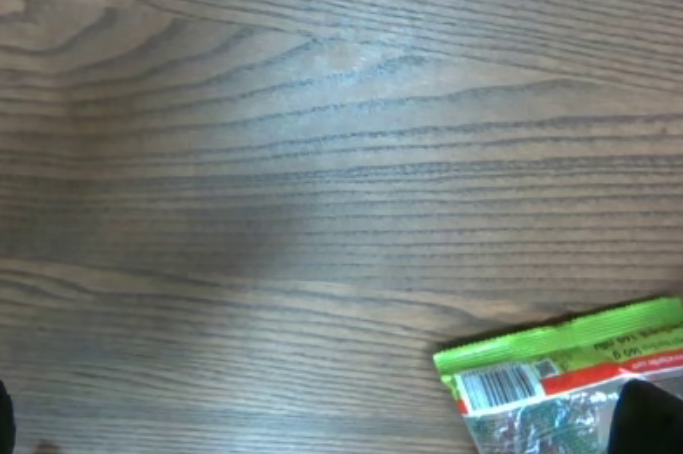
Input: If the gripper shifted slightly left, as seen from its camera, would its distance to the barcode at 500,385 become smaller or larger?
Output: larger
Input: Would shoving the barcode rightward bring it closer to the middle of the picture?
Output: no
Input: To slide the packet at 535,381 to the nearest side edge of the photo, which way should it move, right or left?
Output: right
